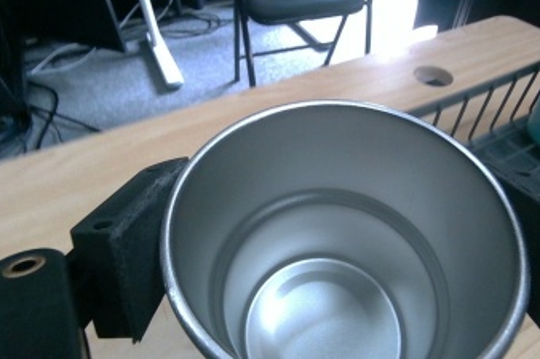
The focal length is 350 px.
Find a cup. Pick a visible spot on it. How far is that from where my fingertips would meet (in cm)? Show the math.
Where the fingertips would meet: pixel (328, 190), depth ≈ 11.4 cm
Cup: pixel (344, 240), depth ≈ 11.4 cm
Ahead = object depth - fingertip depth = 11.4 - 11.4 = 0.0 cm
Right of the fingertips ≈ 0.5 cm
Down from the fingertips ≈ 1.6 cm
Straight-line distance = √(ahead² + right² + down²) = √(0.0² + 0.5² + 1.6²) = 1.7 cm
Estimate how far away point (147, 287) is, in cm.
7.5
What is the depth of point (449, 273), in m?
0.088
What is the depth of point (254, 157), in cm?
9.1
